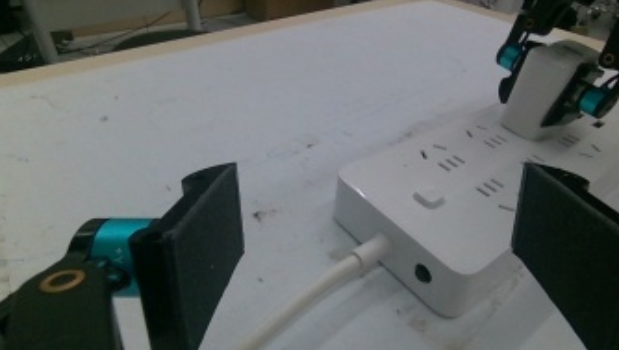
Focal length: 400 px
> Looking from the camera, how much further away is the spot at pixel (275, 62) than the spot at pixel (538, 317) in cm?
approx. 22.3 cm
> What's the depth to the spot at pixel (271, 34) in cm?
approx. 45.9 cm
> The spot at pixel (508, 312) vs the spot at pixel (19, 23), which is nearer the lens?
the spot at pixel (508, 312)
